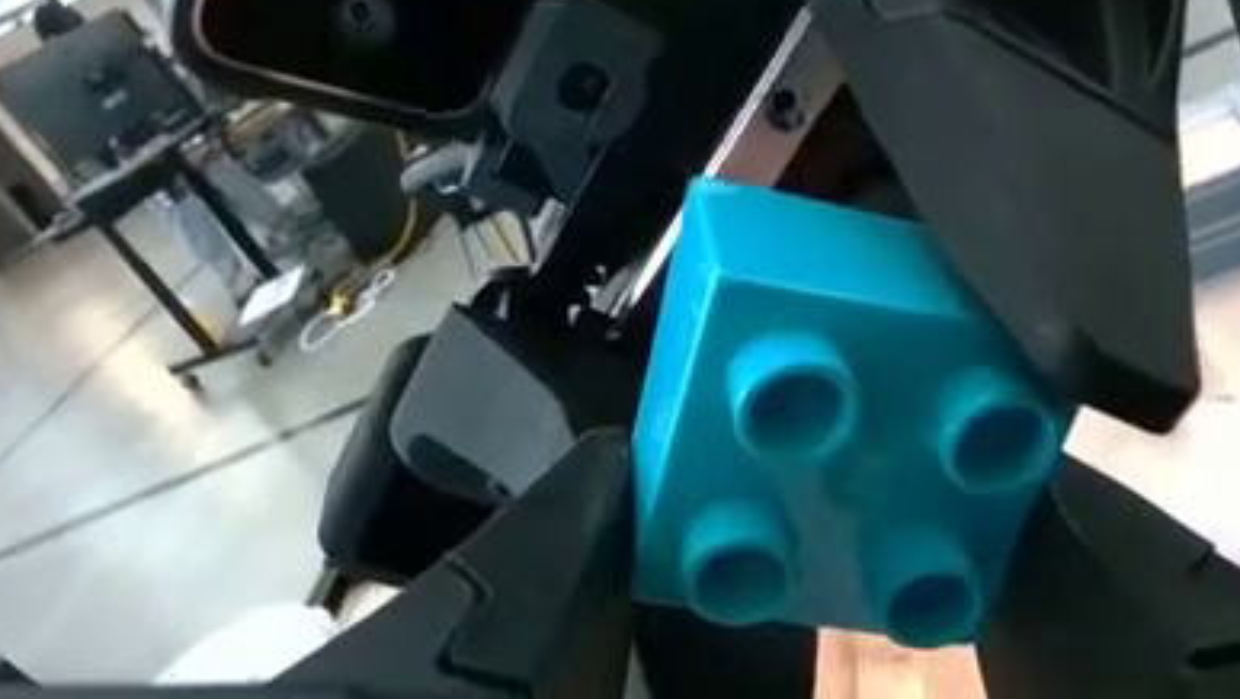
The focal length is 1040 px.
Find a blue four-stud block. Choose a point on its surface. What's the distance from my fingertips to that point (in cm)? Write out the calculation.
Where the fingertips would meet: pixel (788, 467), depth ≈ 11.0 cm
Blue four-stud block: pixel (850, 431), depth ≈ 8.3 cm
Ahead = object depth − fingertip depth = 8.3 − 11.0 = -2.7 cm
Right of the fingertips ≈ 0.2 cm
Down from the fingertips ≈ -0.7 cm
Straight-line distance = √(ahead² + right² + down²) = √((-2.7)² + 0.2² + (-0.7)²) = 2.8 cm
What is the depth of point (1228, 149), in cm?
54.7
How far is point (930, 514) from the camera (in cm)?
8.5
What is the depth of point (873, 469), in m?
0.084
